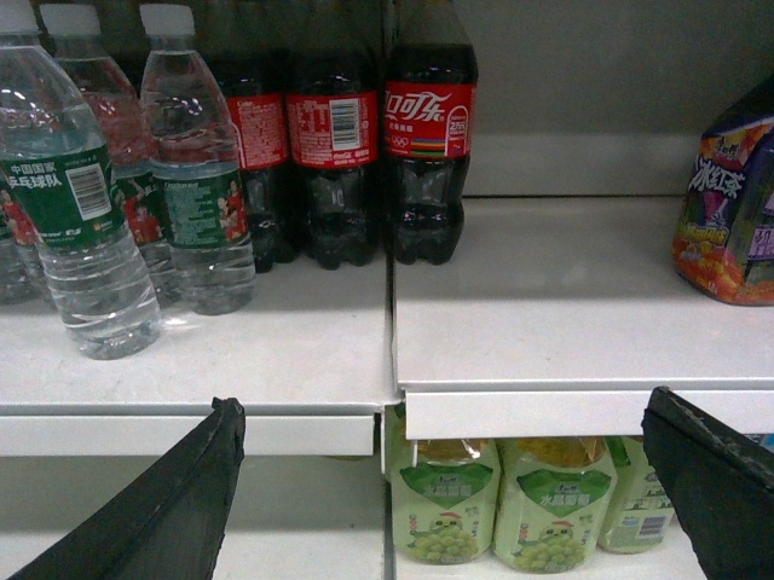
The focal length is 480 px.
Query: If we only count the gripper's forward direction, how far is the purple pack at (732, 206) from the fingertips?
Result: Around 28.6 centimetres forward.
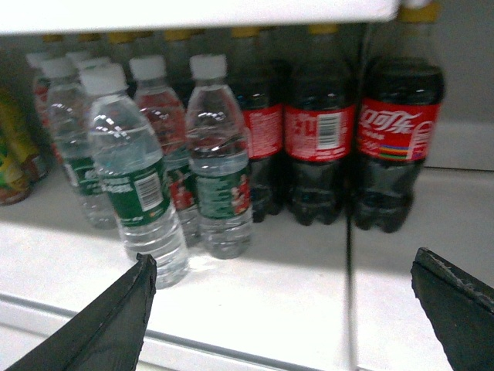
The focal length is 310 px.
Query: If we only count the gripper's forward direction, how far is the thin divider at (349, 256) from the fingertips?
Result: Around 20.6 centimetres forward.
